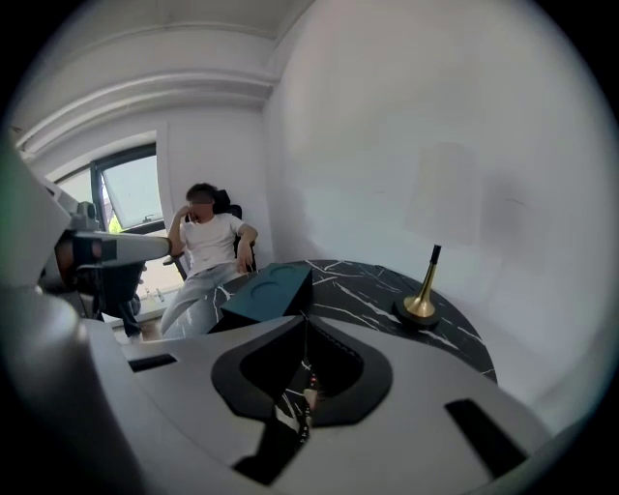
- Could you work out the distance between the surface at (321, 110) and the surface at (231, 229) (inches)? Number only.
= 39
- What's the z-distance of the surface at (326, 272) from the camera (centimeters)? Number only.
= 55
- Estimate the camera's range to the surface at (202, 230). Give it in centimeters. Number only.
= 94
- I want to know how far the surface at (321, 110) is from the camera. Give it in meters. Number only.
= 0.58
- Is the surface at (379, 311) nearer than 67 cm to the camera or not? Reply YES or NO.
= YES.
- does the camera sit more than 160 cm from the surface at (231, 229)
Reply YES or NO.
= NO.
